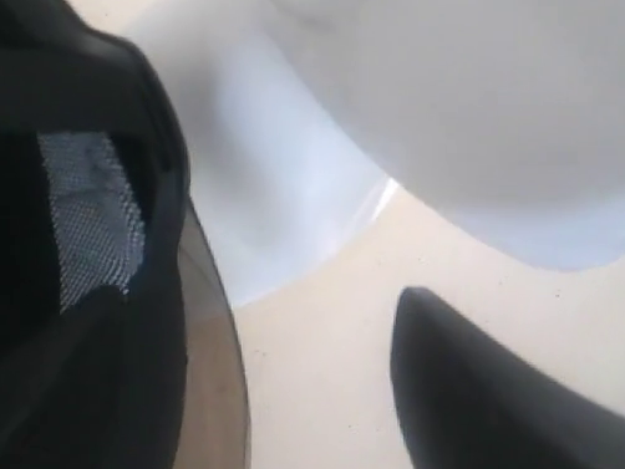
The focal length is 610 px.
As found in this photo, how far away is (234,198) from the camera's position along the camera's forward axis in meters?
0.31

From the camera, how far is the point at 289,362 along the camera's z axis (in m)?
0.33

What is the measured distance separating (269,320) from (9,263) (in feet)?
0.44

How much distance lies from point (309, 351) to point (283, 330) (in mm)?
18

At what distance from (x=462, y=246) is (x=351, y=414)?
0.423ft

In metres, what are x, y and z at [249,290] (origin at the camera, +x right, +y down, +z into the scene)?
(-0.034, 0.030, 0.326)

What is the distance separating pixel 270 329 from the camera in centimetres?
32.7

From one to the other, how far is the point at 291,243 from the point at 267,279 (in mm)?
24

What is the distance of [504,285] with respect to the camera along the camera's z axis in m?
0.40

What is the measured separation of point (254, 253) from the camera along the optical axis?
12.75 inches

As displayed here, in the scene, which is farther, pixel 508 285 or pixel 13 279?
pixel 508 285

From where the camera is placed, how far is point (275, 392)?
319mm

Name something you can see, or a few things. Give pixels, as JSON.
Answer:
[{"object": "helmet", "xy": [19, 239]}]

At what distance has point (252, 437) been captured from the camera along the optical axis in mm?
309

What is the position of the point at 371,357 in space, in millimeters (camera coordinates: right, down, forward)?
(32, 68, 346)

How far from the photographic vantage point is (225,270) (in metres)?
0.32
